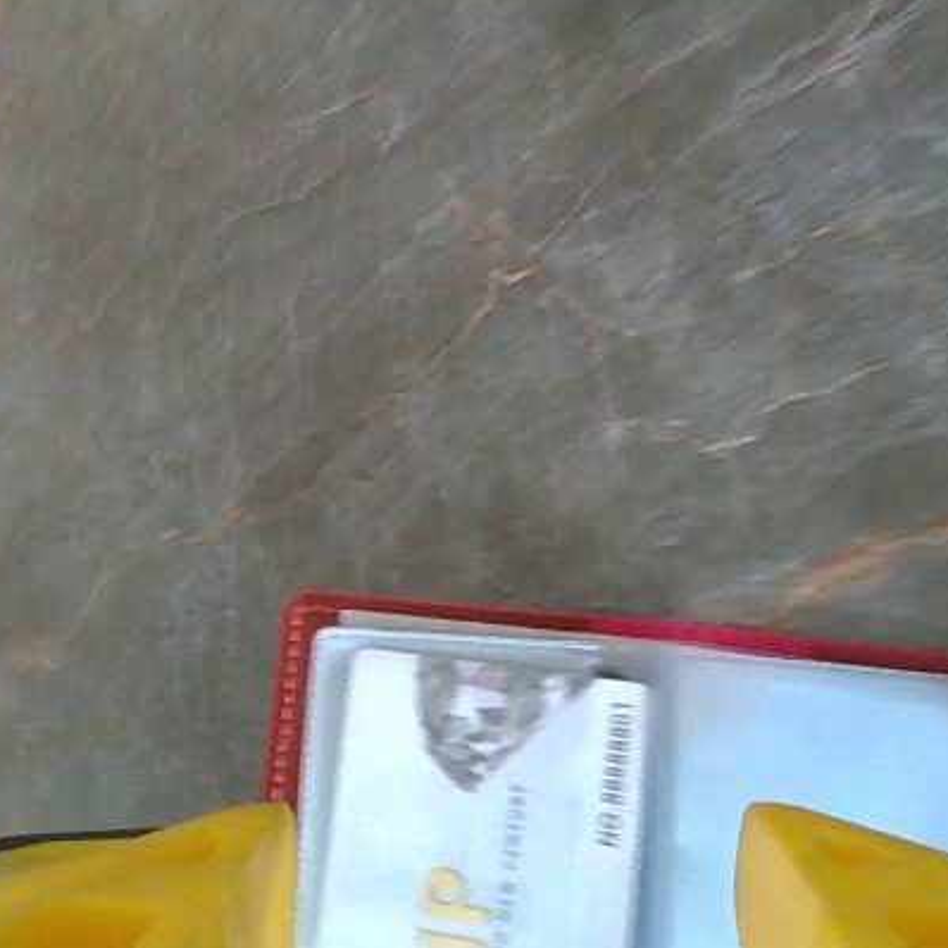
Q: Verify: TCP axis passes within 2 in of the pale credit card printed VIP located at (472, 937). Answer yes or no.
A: no
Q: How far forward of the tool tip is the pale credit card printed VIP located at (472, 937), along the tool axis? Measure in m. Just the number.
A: 0.039
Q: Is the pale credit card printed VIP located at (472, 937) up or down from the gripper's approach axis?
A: down
